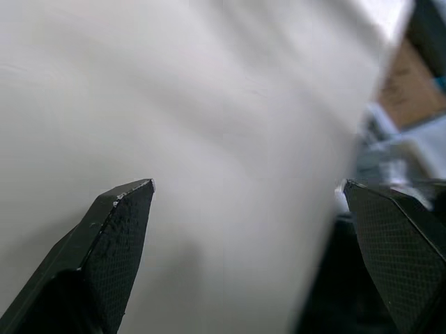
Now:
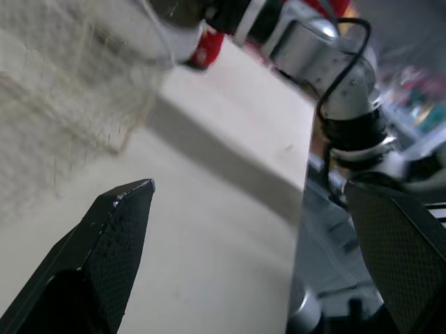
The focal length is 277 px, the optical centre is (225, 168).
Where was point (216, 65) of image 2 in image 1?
out of view
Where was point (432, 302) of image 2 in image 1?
on the gripper
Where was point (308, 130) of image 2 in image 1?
[401, 19]
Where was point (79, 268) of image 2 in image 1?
on the gripper
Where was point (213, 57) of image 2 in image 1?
out of view
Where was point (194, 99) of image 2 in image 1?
out of view
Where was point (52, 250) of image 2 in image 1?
on the gripper
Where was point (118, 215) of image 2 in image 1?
on the gripper
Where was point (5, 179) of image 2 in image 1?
out of view
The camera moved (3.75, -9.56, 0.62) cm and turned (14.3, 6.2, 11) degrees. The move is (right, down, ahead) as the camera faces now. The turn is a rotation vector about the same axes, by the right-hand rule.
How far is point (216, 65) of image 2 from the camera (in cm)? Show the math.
Same point in image 1: out of view, so can't triangulate
Depth ≈ 45.0 cm
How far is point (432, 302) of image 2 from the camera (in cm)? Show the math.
Same point in image 1: it moves with the camera, so can't triangulate
Depth ≈ 6.1 cm
